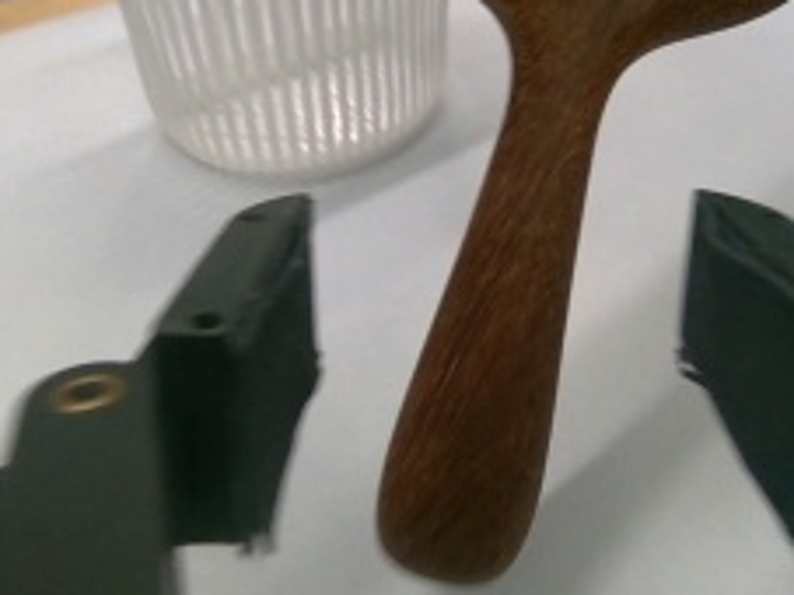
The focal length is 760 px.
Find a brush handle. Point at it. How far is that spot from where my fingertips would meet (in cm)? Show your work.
Where the fingertips would meet: at (488, 257), depth ≈ 11.4 cm
Brush handle: at (466, 456), depth ≈ 13.3 cm
Ahead = object depth − fingertip depth = 13.3 − 11.4 = 1.9 cm
Right of the fingertips ≈ -0.2 cm
Down from the fingertips ≈ 3.6 cm
Distance = √(ahead² + right² + down²) = √(1.9² + (-0.2)² + 3.6²) = 4.1 cm
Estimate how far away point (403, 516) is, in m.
0.135
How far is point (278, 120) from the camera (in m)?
0.277
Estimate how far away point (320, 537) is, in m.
0.185
